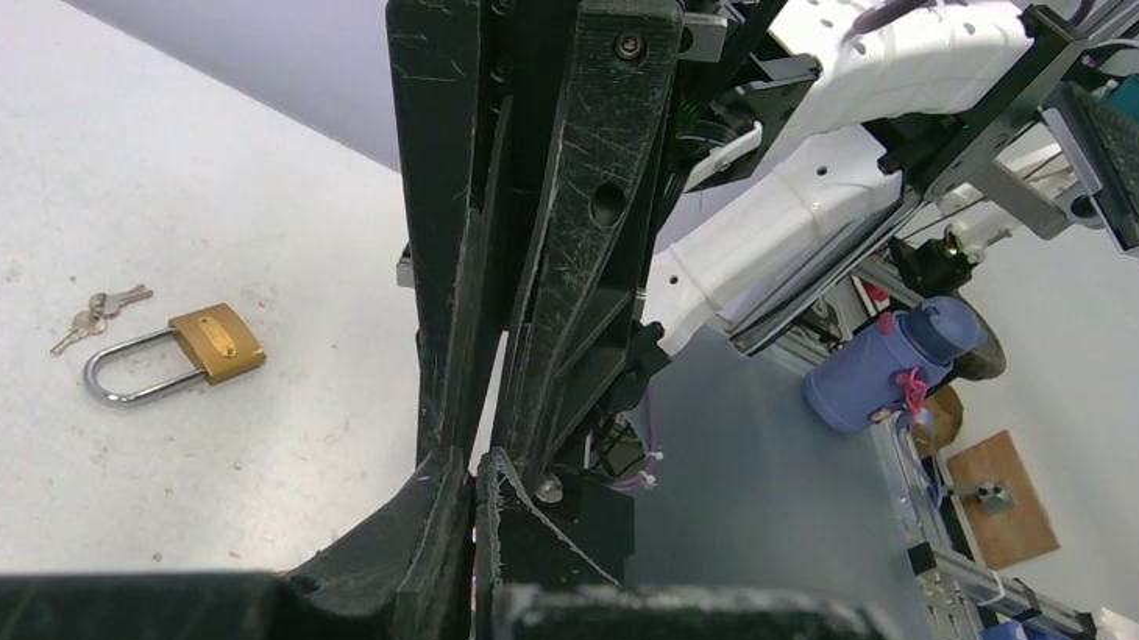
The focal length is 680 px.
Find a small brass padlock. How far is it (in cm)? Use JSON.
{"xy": [217, 342], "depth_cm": 48.6}
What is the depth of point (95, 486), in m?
0.406
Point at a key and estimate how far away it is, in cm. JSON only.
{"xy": [89, 323], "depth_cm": 46.4}
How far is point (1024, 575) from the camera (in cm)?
213.4
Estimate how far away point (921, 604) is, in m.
0.715
